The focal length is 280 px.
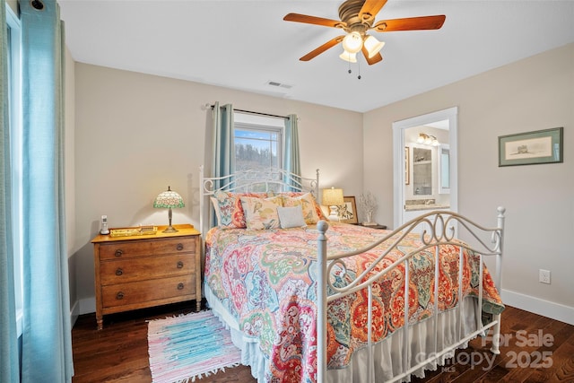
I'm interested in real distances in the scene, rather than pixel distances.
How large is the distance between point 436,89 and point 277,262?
3331 mm

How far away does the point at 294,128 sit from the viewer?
3973 millimetres

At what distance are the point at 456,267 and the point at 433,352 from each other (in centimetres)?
58

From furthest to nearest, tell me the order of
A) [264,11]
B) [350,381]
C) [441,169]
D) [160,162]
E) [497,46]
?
[441,169] → [160,162] → [497,46] → [264,11] → [350,381]

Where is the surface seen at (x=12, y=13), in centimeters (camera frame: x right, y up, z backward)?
(-148, 96, -152)

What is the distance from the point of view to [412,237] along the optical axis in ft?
7.29

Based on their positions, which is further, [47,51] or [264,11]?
[264,11]

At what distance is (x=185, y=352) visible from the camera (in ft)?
7.01

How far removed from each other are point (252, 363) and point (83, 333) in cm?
169

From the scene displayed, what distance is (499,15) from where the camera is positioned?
2.14m

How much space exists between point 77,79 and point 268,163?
2318 mm

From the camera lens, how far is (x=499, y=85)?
308 centimetres

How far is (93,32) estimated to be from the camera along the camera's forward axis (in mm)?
2365

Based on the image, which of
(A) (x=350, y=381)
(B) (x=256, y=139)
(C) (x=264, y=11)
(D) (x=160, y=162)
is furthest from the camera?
(B) (x=256, y=139)

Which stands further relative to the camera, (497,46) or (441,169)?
(441,169)

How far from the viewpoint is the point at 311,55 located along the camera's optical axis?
2279 mm

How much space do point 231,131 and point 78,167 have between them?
64.7 inches

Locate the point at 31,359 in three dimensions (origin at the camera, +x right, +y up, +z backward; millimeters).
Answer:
(-1350, -887, -1497)

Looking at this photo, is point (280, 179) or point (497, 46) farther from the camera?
point (280, 179)

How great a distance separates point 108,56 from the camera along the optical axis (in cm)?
277

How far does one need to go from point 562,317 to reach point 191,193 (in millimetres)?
3956

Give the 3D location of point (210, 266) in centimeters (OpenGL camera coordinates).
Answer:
(-79, -77, -290)

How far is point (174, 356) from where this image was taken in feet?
6.87
